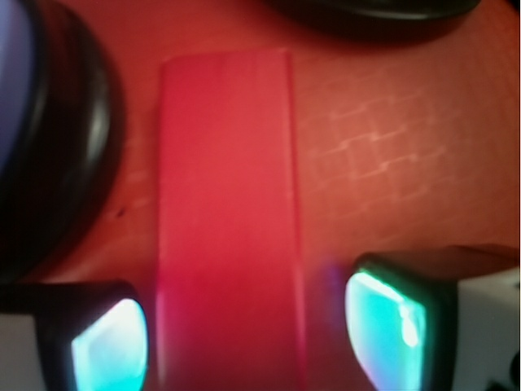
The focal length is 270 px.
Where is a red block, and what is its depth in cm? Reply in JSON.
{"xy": [229, 219], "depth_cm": 5.3}
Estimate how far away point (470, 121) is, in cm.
6.5
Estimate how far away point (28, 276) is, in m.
0.063
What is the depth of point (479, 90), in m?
0.066
